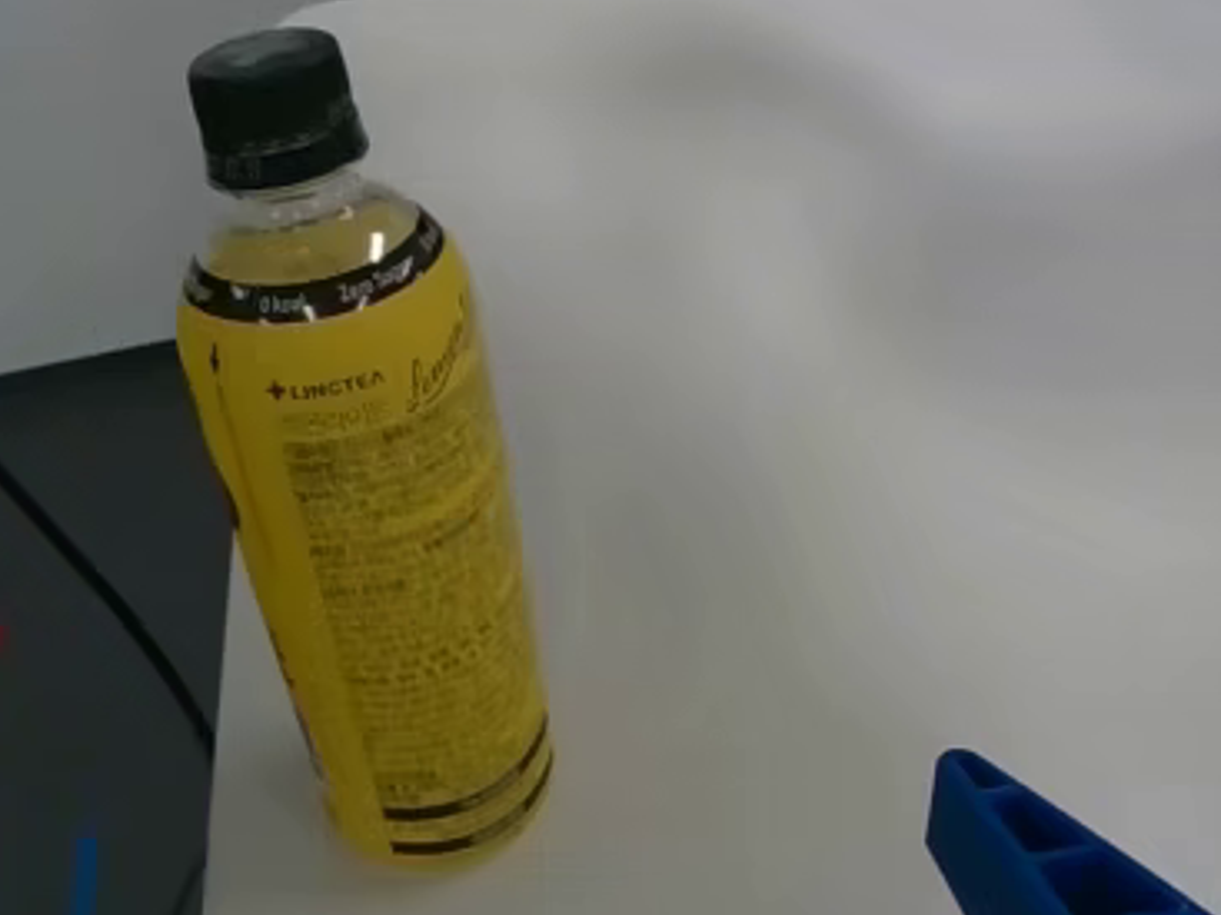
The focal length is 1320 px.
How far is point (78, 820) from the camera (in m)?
1.342
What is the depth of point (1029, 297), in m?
0.516
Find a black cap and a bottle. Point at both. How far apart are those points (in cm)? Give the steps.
Black cap: at (271, 104), depth ≈ 23.7 cm
Bottle: at (337, 370), depth ≈ 25.1 cm
Offset across the image ≈ 4.9 cm
Depth offset = 25.1 - 23.7 = 1.4 cm
Straight-line distance = √(offset across the image² + depth offset²) = √(4.9² + 1.4²) = 5.1 cm
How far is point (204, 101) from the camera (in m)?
0.241
